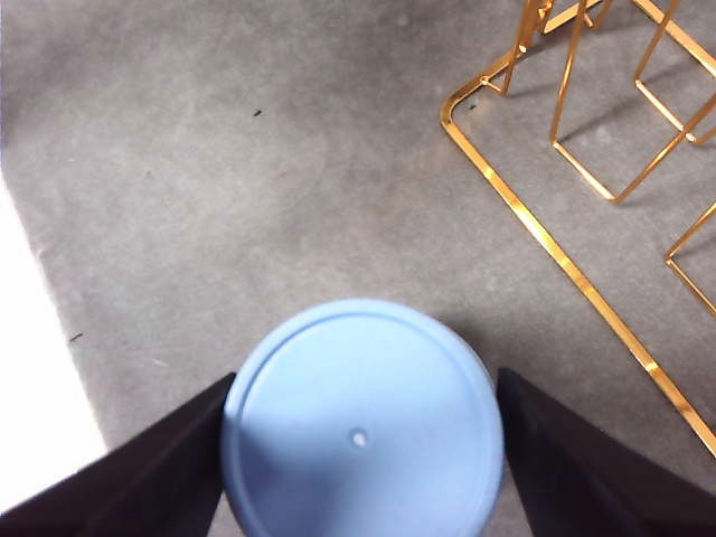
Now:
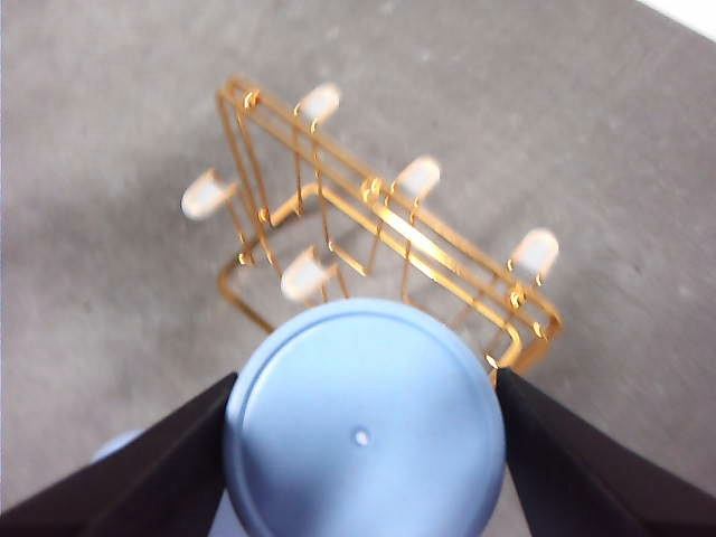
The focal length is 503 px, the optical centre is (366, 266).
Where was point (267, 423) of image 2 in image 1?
moved
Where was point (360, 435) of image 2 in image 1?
moved
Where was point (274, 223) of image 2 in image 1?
[547, 33]
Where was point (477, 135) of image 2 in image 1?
out of view
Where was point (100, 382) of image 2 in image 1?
[261, 218]
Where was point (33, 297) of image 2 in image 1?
[191, 85]
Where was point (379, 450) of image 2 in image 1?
moved
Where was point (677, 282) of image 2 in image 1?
out of view
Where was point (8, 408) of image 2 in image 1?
[143, 226]
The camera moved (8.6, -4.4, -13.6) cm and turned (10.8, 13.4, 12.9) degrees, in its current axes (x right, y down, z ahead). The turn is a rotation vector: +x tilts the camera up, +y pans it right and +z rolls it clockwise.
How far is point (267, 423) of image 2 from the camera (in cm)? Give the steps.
In image 1: it moved, so can't triangulate
Depth by eye ≈ 10.2 cm
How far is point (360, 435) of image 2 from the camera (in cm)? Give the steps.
In image 1: it moved, so can't triangulate
Depth by eye ≈ 10.0 cm
